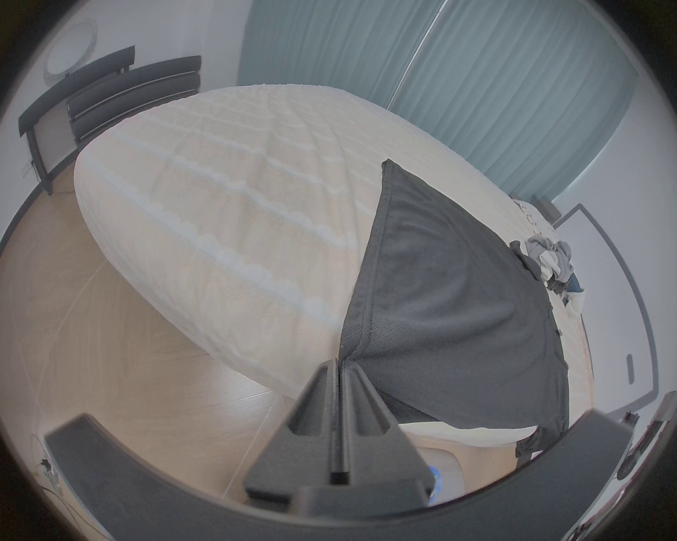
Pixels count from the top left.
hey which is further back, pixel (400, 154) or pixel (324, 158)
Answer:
pixel (400, 154)
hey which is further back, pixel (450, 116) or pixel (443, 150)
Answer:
pixel (450, 116)
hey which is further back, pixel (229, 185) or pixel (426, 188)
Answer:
pixel (426, 188)
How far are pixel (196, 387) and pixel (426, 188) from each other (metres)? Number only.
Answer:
0.732
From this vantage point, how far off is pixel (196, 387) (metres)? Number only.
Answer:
0.357
